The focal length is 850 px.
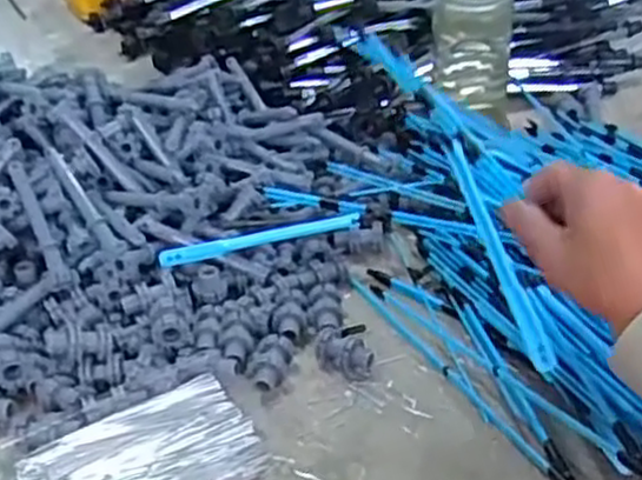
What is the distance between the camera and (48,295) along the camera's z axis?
1.975 feet

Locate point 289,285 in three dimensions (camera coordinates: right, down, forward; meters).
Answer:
(-0.022, 0.033, 0.609)

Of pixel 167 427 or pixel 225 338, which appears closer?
pixel 167 427

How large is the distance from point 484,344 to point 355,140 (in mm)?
251

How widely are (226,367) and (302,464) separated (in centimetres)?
8.7

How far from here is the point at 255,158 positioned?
71.9cm

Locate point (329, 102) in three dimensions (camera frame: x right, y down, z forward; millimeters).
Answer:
(9, -114, 739)

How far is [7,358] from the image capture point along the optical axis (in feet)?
1.801

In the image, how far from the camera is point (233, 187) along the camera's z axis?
648mm

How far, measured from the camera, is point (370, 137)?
0.747 m

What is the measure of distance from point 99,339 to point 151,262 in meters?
0.078

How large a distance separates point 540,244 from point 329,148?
0.299m

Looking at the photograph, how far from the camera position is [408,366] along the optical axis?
22.11 inches

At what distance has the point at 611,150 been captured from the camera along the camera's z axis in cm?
70.1

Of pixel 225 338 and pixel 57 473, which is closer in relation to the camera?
pixel 57 473

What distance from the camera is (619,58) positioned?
0.837 meters

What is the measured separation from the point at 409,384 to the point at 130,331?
7.44 inches

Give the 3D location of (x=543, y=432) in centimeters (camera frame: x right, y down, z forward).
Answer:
(13.4, 11.6, 49.5)

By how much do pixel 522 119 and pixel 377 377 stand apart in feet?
1.099

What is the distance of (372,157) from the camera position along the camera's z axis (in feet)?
2.310
